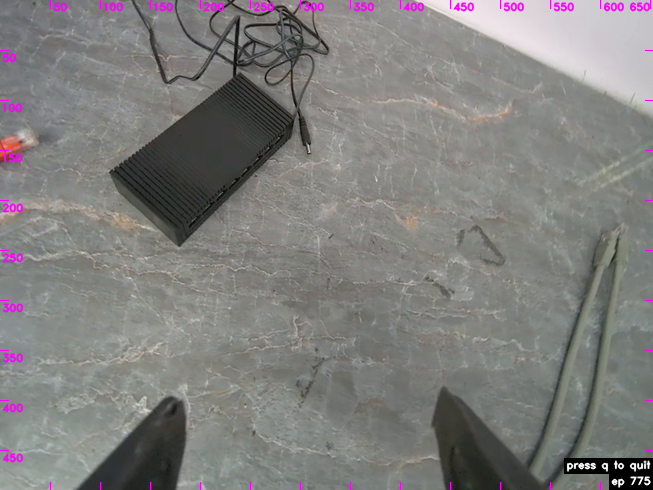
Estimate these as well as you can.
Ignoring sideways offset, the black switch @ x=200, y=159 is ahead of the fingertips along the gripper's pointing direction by 20 centimetres.
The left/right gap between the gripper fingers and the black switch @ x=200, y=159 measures 8 centimetres left.
